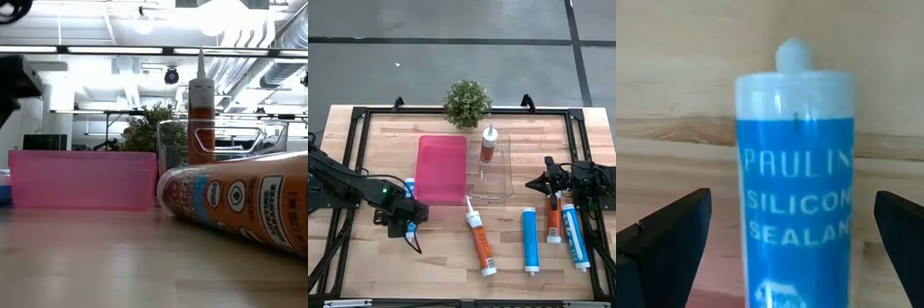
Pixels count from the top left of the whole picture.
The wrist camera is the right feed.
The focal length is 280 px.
Tell me how to nudge the arm so it's aiming right at the tube seen at (797, 188). Answer: left by 0.2 centimetres; up by 1.1 centimetres
